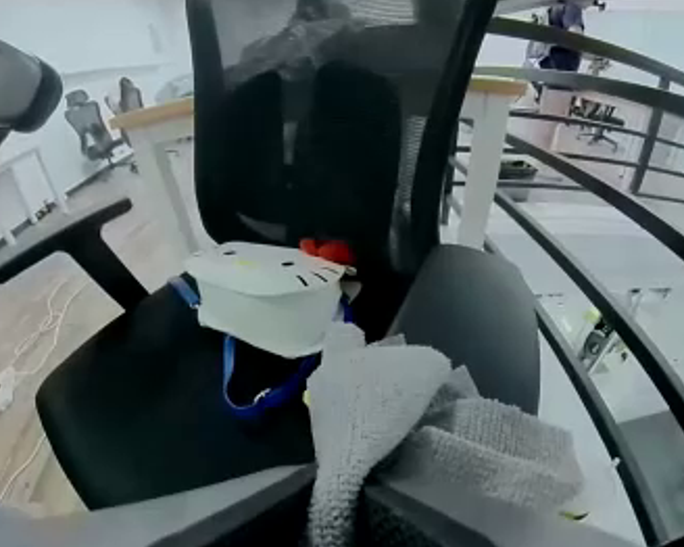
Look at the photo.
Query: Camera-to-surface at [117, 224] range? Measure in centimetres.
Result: 213.7
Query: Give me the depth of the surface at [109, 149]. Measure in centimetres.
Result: 337.3
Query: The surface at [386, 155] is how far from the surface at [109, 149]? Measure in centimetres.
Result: 448.7
